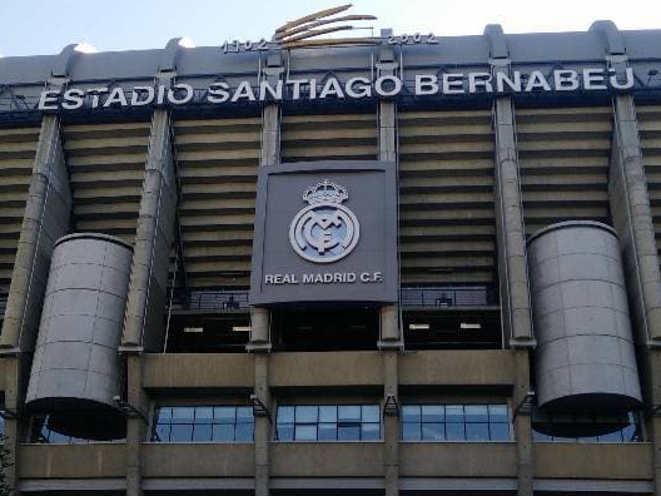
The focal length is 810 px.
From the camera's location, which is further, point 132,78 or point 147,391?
point 132,78

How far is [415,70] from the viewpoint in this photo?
49.2 m

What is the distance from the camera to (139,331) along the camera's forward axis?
41.8m

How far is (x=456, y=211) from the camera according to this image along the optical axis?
48811 mm

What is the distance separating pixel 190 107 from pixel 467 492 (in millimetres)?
26663

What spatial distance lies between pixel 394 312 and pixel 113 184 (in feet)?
67.0

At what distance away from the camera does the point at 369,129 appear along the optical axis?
48.3 meters

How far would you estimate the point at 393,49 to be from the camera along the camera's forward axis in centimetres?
4984

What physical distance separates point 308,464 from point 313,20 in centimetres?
2745

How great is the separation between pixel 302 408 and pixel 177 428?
6.87 metres

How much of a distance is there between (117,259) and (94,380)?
7192 millimetres

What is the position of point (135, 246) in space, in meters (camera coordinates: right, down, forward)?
(-10.56, -0.09, 43.98)

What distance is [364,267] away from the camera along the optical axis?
42.4m

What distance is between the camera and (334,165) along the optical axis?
4526 cm

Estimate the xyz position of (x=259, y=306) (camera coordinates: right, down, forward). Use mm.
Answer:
(-3684, 3037, 41933)

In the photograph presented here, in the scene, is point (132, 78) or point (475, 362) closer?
point (475, 362)

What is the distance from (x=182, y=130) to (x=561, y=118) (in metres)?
22.3

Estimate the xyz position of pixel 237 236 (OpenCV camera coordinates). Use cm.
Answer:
(-576, -72, 5008)

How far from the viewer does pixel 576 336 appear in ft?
131

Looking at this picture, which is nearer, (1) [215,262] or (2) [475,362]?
(2) [475,362]

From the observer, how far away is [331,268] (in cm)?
4256
